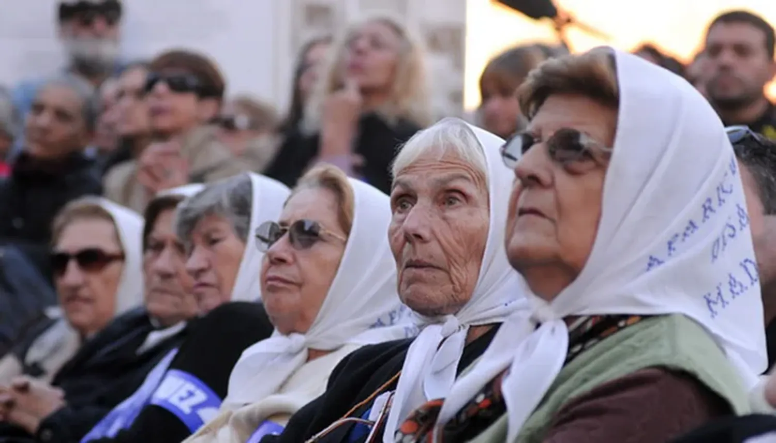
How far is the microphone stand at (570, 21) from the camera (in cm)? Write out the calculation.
Edges: (556, 8), (609, 39)
Physical size ≈ 24.9 cm
Size in pixels = √((609 - 556)² + (39 - 8)²) = 61 px
Focal length ≈ 1730 px
Distance = focal length × physical size / size in pixels = 1730 × 24.9 / 61 = 706.2 cm
